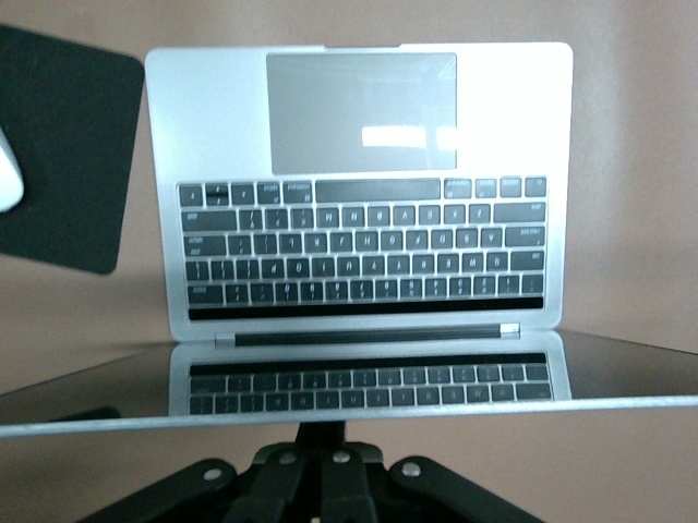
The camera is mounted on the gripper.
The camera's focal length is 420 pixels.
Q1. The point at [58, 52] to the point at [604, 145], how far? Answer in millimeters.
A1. Roughly 402 millimeters in a straight line.

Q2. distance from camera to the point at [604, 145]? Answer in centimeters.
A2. The depth is 31.5 centimeters.

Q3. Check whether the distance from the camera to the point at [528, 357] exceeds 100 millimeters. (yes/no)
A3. yes

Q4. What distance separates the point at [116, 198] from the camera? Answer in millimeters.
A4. Depth: 311 millimeters.

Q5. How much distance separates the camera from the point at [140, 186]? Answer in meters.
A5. Roughly 0.310 meters from the viewpoint.

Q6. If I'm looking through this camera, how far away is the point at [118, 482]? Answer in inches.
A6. Roughly 13.5 inches from the viewpoint.

